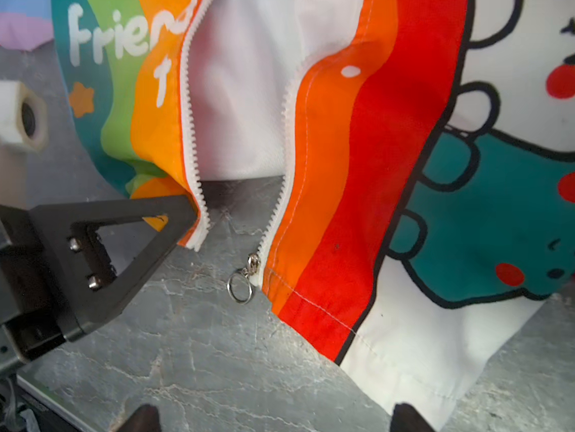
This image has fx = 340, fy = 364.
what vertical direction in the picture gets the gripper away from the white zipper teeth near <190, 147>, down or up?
down

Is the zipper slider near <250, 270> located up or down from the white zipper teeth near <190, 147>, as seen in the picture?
down

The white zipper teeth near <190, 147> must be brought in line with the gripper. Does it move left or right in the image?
right

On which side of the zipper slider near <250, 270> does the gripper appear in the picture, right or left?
right

